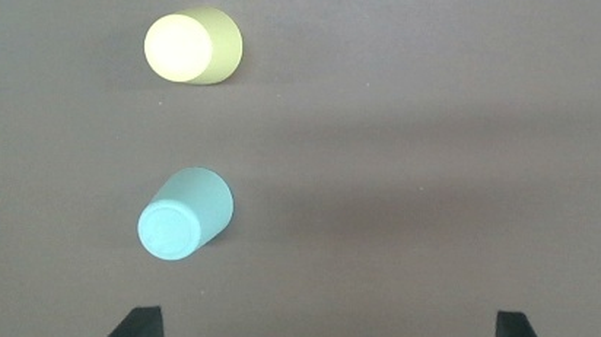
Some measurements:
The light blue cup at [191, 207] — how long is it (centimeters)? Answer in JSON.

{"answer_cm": 10.0}

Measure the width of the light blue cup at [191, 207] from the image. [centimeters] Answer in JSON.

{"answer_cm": 6.5}

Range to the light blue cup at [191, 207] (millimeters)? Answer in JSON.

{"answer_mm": 499}

